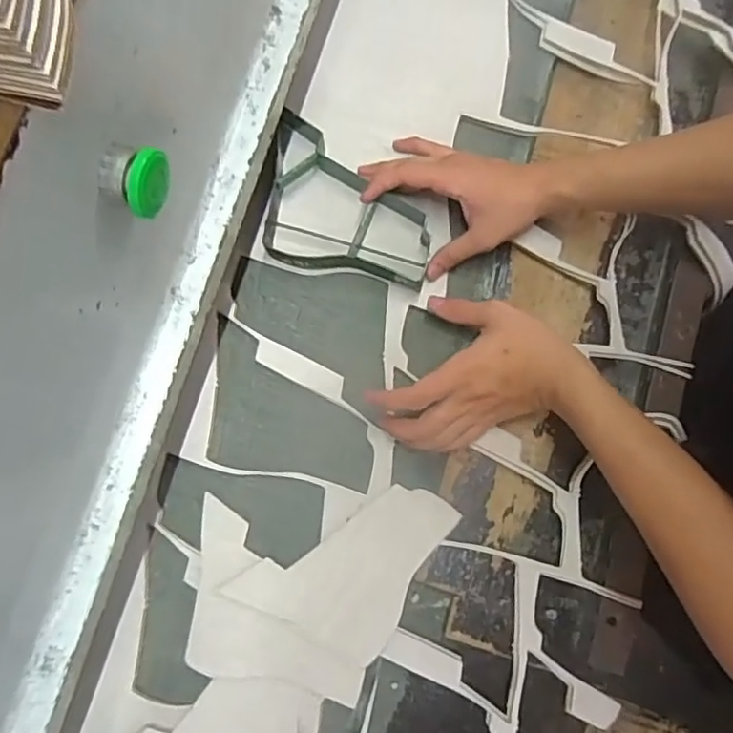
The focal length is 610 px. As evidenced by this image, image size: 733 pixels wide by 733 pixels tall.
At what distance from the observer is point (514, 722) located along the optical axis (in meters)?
0.498

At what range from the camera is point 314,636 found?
48.0cm

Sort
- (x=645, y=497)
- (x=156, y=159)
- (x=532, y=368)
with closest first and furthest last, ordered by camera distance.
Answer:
(x=156, y=159) → (x=645, y=497) → (x=532, y=368)

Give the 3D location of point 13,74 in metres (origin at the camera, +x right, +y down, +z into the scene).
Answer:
(-0.133, -0.110, 0.228)

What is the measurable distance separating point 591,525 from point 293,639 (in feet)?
0.872

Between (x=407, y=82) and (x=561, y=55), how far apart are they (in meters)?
0.153

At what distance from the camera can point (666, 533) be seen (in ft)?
1.311

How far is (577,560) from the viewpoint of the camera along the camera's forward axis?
1.605ft

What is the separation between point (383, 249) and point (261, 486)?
24.0cm

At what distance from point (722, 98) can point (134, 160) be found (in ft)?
1.745

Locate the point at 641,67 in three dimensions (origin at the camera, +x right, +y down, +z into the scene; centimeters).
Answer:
(26.4, -28.7, 58.1)

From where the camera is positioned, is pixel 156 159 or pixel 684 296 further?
pixel 684 296

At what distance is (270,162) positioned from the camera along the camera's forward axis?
52.3cm

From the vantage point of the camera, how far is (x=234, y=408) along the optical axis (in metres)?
0.539

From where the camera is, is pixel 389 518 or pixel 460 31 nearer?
pixel 389 518

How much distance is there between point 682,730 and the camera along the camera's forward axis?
56.89 inches

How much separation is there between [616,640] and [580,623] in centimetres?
3.3

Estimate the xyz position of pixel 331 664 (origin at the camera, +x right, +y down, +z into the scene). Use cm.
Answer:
(-2.7, 23.5, 47.7)

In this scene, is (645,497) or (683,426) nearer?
(645,497)

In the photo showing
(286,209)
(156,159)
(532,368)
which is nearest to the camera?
(156,159)

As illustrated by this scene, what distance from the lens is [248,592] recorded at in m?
0.495

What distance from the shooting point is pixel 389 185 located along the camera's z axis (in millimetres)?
521

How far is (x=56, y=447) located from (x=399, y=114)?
1.503ft
